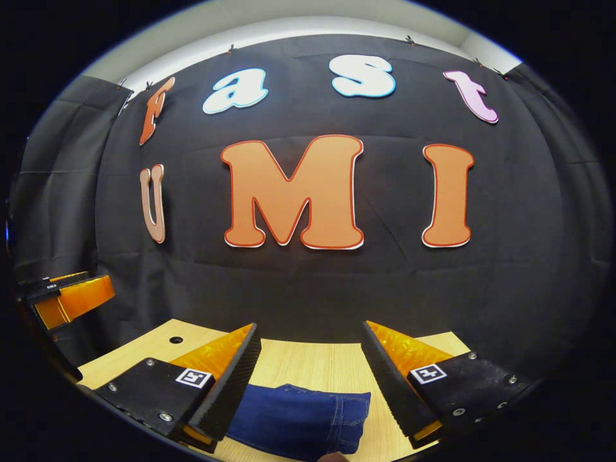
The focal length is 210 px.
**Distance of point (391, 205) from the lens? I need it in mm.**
Around 477 millimeters

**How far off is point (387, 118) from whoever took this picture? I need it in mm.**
Around 436 millimeters

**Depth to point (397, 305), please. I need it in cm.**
Around 53.0 centimeters

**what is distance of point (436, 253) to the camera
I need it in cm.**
Around 48.4 centimeters

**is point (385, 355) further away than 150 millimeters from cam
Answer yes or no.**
No

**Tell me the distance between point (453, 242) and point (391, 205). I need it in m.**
Around 0.228 meters

